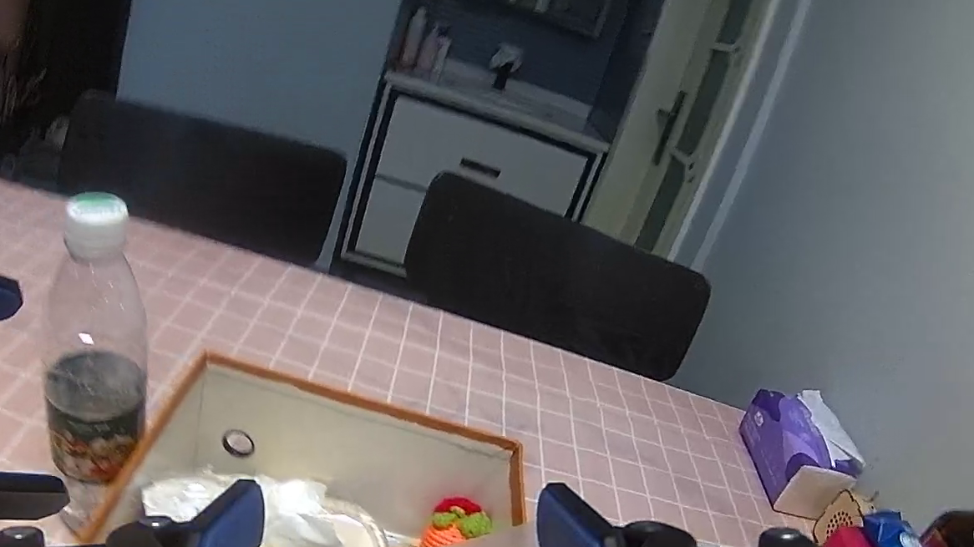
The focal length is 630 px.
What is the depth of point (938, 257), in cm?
50.3
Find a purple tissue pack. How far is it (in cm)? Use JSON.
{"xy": [786, 446], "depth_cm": 59.0}
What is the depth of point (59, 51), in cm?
259.8
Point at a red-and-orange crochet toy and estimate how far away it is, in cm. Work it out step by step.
Pixel: (456, 521)
Opposite edges: (426, 528), (483, 511)
Size in pixels = √((483 - 426)² + (528 - 511)²) = 59 px
Real size ≈ 3.9 cm
Distance from the camera = focal length × real size / size in pixels = 630 × 3.9 / 59 = 41.6 cm
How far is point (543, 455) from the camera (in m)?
0.572
